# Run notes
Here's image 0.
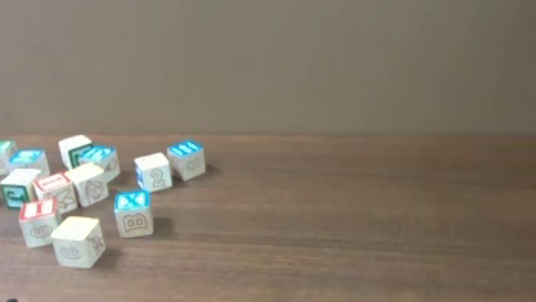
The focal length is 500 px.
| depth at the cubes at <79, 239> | 15.6 inches |
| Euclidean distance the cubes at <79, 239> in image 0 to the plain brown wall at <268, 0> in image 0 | 13.0 inches |
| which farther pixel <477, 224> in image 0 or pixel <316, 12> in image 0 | pixel <316, 12> in image 0 |
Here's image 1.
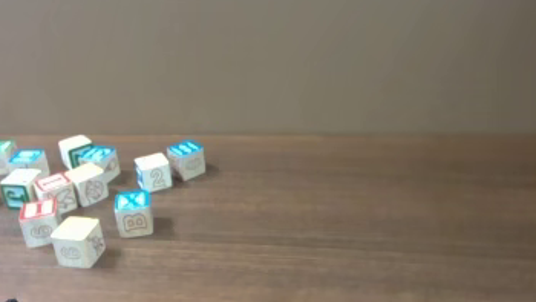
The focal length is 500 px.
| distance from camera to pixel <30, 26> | 23.9 inches |
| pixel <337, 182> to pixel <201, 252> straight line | 6.5 inches |
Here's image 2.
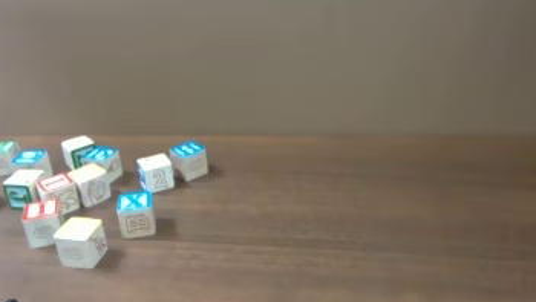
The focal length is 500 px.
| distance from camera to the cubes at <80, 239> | 15.6 inches |
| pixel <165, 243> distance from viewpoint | 16.9 inches |
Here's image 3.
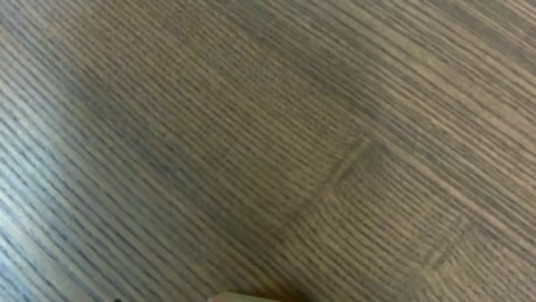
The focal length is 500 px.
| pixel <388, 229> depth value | 5.7 inches |
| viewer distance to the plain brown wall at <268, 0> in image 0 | 22.1 inches |
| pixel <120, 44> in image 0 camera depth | 23.8 inches |
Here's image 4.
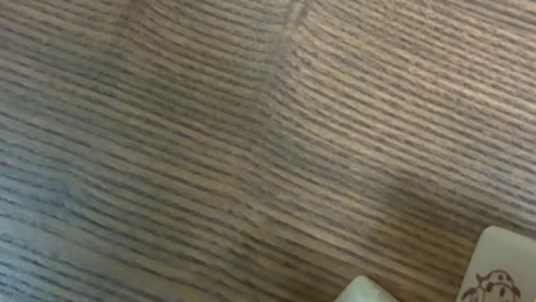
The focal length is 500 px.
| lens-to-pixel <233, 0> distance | 4.7 inches |
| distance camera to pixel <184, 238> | 4.7 inches |
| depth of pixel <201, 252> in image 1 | 16.3 inches |
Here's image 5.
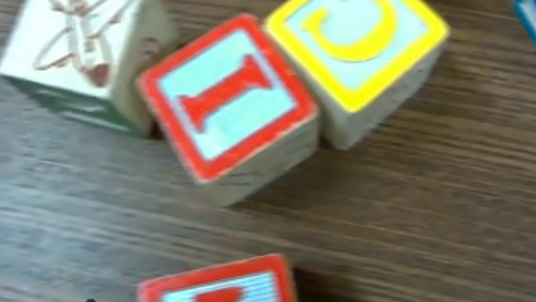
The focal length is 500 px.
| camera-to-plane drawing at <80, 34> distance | 4.4 inches |
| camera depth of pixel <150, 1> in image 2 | 22.8 inches |
